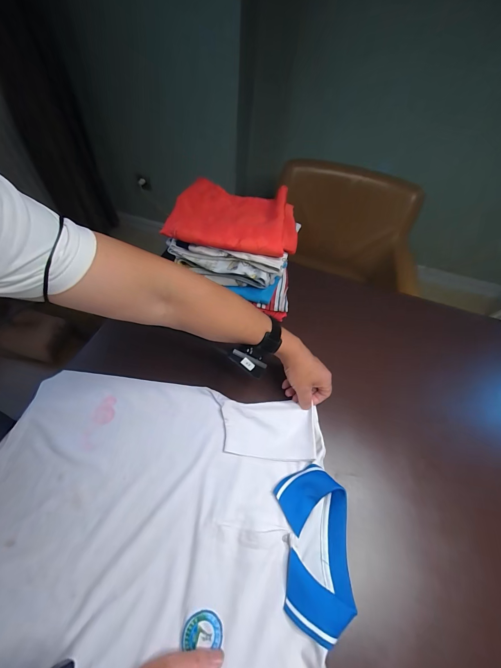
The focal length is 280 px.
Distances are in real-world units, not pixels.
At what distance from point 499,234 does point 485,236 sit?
2.53 inches

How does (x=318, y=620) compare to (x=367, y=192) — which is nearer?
(x=318, y=620)

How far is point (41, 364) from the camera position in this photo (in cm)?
89.1

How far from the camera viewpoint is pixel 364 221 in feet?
4.00

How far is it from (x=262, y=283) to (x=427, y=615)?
59.6 centimetres

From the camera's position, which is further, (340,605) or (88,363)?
(88,363)

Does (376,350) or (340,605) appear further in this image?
(376,350)

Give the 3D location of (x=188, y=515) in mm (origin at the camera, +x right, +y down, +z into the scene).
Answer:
(-98, 287, 438)

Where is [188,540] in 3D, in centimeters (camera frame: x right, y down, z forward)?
(-9.5, 31.3, 42.1)

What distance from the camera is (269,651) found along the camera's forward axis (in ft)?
1.19

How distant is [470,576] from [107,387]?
2.307 ft

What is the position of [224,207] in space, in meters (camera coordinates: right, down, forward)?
(-0.057, -0.273, 0.598)

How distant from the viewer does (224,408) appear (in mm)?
539

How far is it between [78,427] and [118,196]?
169.0cm

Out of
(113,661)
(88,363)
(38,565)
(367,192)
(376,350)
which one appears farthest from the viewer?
(367,192)

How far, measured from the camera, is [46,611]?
1.217ft

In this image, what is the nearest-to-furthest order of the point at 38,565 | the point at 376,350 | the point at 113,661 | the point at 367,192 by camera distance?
1. the point at 113,661
2. the point at 38,565
3. the point at 376,350
4. the point at 367,192

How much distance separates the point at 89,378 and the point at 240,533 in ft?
1.33

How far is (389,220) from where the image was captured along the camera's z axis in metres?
1.17

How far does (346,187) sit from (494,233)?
1.05m

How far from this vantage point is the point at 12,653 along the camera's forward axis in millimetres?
348

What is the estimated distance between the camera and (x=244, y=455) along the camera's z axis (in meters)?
0.50

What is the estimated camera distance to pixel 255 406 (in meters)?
0.55
